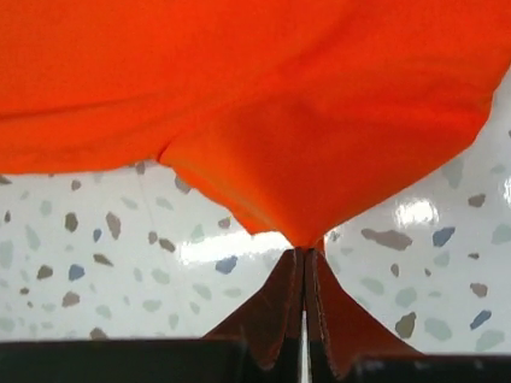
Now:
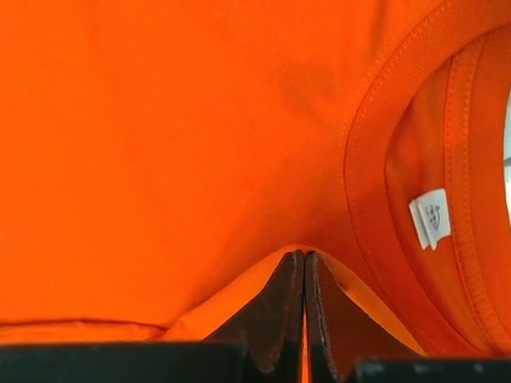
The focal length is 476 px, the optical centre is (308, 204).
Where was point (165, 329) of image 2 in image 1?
out of view
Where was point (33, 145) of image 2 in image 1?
out of view
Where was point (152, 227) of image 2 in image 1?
out of view
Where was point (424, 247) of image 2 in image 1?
out of view
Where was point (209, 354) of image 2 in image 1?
on the gripper
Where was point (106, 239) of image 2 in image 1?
out of view
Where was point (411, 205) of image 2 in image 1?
out of view
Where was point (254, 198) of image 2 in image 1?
out of view
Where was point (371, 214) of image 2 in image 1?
out of view
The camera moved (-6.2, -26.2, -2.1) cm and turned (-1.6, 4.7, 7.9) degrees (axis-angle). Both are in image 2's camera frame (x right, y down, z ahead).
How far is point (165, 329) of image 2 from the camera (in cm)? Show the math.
Match in image 1: out of view, so can't triangulate
Depth by eye ≈ 29.3 cm
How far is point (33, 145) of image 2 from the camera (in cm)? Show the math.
Match in image 1: out of view, so can't triangulate
Depth by eye ≈ 26.4 cm
